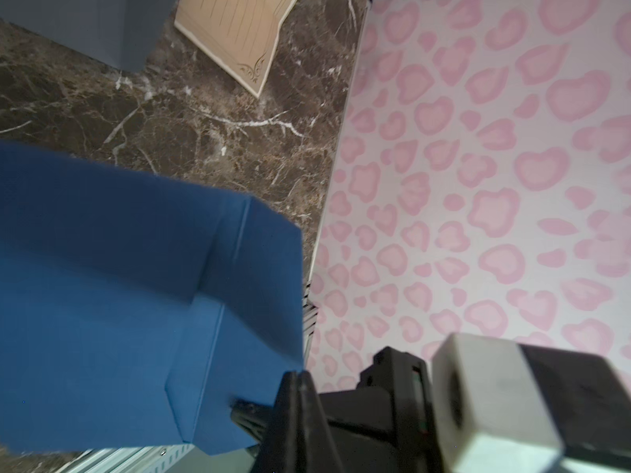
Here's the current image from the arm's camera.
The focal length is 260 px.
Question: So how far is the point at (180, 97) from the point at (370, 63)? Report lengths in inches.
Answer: Somewhere around 19.0 inches.

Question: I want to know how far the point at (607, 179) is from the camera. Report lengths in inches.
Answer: 17.4 inches, roughly.

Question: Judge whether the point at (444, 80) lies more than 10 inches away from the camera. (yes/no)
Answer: Yes.

